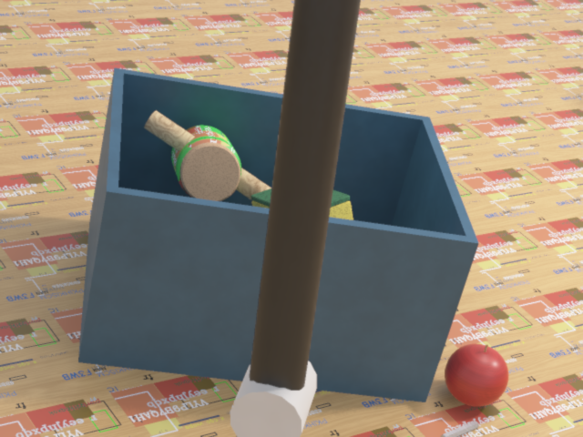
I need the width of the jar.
approximately 0.07m
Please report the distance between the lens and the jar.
approximately 1.53m
